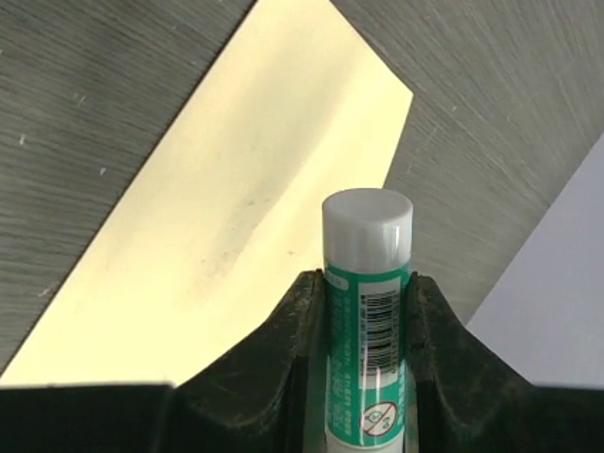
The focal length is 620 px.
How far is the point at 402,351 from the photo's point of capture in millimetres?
94

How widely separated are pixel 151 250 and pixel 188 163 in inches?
1.75

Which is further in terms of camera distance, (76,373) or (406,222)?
(76,373)

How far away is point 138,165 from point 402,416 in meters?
0.197

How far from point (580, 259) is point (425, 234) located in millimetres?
327

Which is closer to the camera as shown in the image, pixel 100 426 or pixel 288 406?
pixel 100 426

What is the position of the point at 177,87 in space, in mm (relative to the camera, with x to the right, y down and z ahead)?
(-47, -53, 242)

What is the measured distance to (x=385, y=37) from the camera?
1.022 ft

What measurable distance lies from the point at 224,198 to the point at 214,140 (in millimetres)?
35

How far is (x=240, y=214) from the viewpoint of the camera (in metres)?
0.310

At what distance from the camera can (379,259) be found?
126 mm

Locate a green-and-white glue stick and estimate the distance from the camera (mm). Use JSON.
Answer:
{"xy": [366, 295], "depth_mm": 129}

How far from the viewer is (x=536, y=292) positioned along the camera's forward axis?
0.735 metres

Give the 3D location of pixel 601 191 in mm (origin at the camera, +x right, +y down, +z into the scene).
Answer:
(366, -42, 714)

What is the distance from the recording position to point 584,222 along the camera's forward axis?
28.25 inches

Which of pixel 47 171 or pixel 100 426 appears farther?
pixel 47 171

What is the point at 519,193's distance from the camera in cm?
60.1

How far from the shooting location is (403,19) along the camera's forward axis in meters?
0.312
